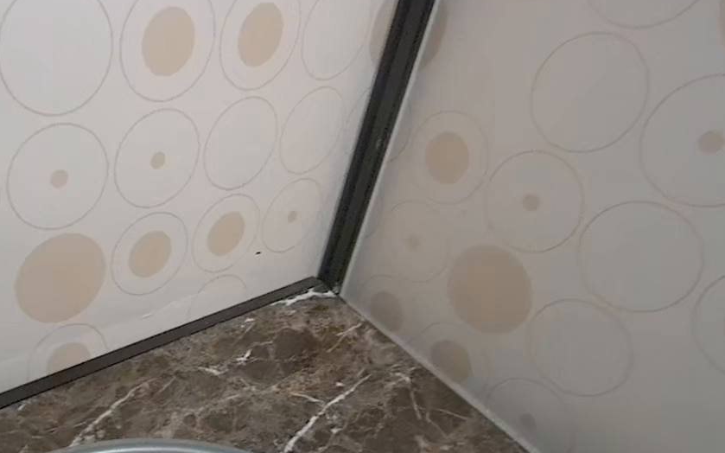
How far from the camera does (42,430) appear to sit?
1.645 feet

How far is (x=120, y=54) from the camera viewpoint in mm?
511

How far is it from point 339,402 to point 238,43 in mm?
382

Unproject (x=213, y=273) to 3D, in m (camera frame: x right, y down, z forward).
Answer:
(-0.192, 0.056, 0.737)

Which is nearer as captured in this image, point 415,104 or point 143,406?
point 143,406

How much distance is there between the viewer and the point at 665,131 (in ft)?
2.116

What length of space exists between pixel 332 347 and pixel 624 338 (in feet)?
0.986

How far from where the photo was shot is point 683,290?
0.650m

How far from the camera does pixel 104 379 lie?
0.584m

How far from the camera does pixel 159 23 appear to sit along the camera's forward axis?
0.529 m

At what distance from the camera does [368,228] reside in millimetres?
880

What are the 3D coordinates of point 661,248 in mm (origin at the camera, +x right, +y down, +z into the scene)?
(266, 27, 657)

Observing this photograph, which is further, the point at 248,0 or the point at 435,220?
the point at 435,220

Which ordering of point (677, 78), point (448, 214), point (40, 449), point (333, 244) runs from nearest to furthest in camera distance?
point (40, 449) → point (677, 78) → point (448, 214) → point (333, 244)

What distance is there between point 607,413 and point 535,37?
1.245 ft

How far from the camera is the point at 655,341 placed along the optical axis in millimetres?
672

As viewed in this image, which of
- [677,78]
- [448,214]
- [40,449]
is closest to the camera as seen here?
[40,449]

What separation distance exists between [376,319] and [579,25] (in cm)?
41.6

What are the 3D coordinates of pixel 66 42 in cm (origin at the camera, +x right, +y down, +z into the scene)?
(-24.8, -14.9, 46.7)

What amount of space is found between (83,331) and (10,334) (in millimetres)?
90

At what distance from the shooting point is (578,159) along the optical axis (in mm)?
692

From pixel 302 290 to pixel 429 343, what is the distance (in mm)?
186
